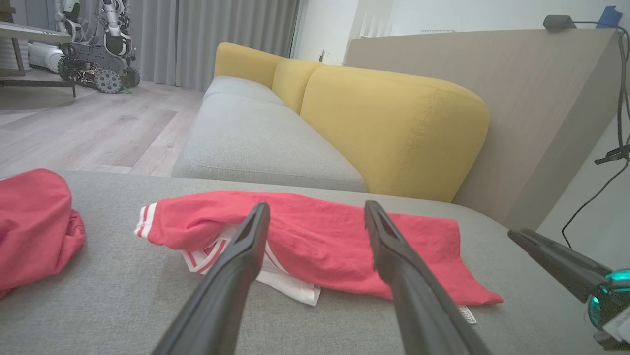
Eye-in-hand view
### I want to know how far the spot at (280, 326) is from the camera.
Around 22.4 cm.

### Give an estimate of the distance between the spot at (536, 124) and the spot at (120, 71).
Around 311.3 cm.

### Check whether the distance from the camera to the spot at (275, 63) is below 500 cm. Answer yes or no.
yes

